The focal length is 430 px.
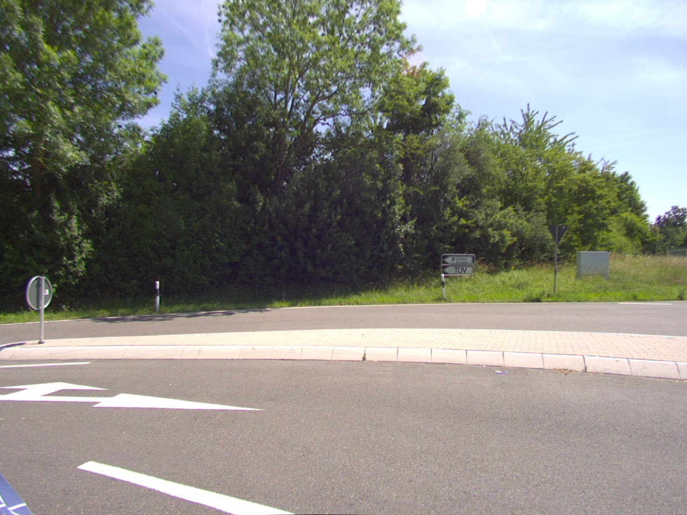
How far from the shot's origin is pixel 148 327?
35.4 ft

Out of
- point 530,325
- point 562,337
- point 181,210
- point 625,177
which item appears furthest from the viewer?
point 625,177

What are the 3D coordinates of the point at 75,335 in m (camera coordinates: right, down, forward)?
(-6.21, 1.76, 9.65)

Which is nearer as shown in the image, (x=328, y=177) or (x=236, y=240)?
(x=236, y=240)

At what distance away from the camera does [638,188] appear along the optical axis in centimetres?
6570

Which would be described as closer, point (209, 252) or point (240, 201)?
point (209, 252)

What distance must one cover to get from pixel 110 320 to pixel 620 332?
12621 mm

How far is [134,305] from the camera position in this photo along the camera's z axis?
16060 millimetres

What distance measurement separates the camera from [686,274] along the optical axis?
20806 mm

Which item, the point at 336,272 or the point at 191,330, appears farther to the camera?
the point at 336,272

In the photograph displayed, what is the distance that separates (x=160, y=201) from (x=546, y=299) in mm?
15133

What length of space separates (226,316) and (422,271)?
34.2 feet

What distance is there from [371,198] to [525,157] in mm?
10944

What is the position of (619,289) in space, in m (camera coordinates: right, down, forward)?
(11.48, 1.32, 18.50)

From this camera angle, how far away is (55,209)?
14.4 m

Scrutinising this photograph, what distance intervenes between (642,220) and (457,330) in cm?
6290

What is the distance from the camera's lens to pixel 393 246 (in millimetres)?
19395

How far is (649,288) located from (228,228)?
18140 mm

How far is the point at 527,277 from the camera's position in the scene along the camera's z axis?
1993 centimetres

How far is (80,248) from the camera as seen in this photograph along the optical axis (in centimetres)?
1573

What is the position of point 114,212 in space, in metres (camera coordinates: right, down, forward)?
(-8.95, -1.72, 16.30)

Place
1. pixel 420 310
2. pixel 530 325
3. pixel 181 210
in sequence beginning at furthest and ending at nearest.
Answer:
pixel 181 210, pixel 420 310, pixel 530 325

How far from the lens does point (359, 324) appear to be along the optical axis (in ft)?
36.1
